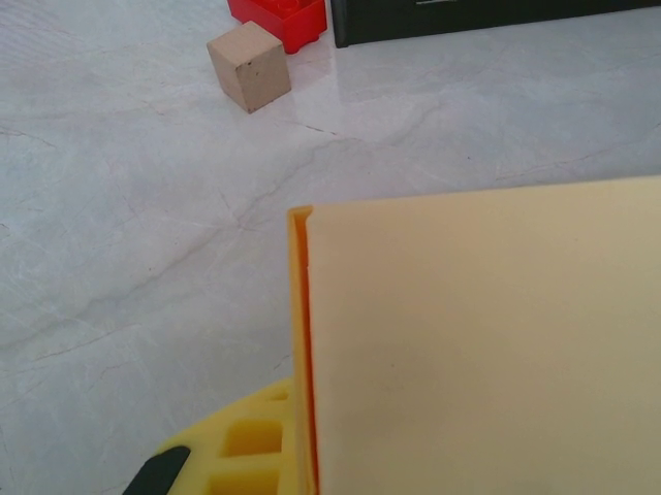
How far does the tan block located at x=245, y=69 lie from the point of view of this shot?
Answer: I'd say 20.4 cm.
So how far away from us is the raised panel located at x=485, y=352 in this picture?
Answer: Roughly 4.5 cm from the viewpoint.
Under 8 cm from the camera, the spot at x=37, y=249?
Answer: No.
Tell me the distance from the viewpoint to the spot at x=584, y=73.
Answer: That's 21.5 cm.
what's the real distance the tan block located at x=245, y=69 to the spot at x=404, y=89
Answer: That's roughly 8.6 cm.
